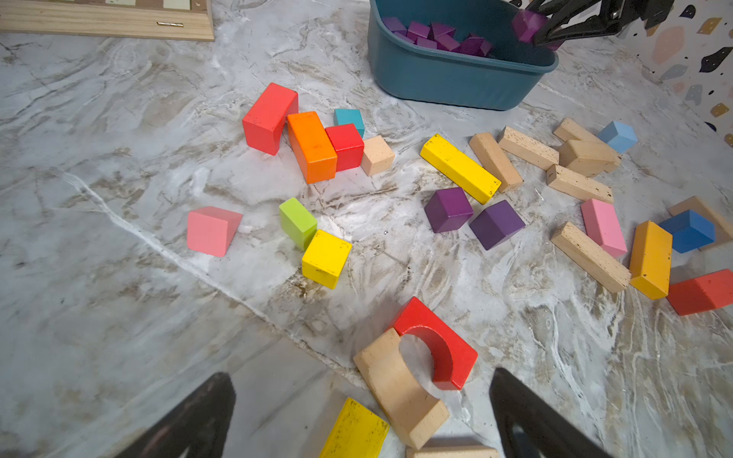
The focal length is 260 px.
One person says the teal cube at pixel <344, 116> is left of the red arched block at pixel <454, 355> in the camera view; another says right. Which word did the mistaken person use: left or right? right
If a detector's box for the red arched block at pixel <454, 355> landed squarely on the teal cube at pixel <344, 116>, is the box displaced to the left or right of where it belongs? left
